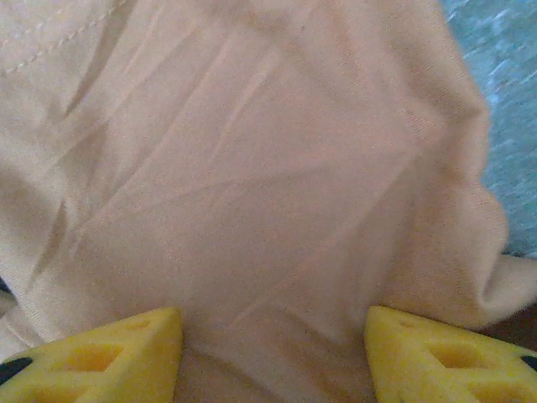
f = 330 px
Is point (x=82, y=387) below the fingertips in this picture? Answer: Yes.
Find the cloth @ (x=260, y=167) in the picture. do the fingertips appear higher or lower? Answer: In the picture, the fingertips appear lower than the cloth @ (x=260, y=167).
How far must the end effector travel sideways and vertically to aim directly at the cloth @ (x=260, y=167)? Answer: Just 0.004 m to the left and 0.040 m up.
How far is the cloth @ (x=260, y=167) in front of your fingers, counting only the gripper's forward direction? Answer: About 0.018 m, forward only.
